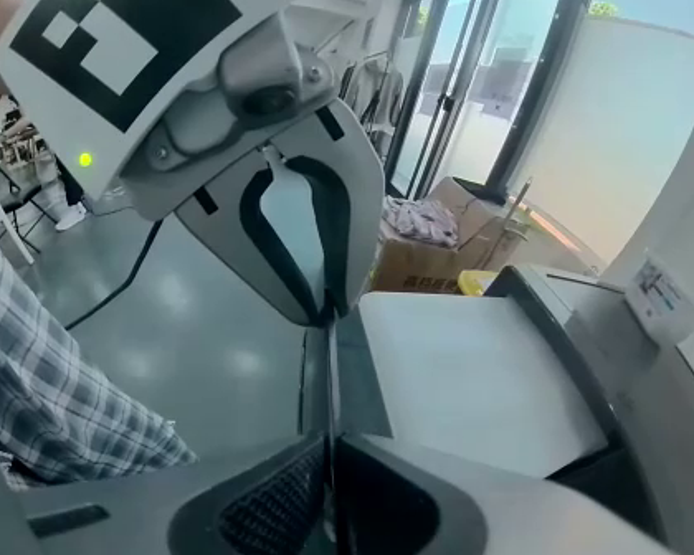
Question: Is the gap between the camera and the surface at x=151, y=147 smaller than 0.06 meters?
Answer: nope

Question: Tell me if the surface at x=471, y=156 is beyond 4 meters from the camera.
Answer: nope

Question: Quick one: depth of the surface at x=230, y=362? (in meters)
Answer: 0.941 meters

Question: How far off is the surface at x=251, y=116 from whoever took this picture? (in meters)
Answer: 0.088 meters

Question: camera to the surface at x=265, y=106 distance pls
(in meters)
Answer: 0.084 meters

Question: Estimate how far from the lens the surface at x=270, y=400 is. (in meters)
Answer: 0.868 meters

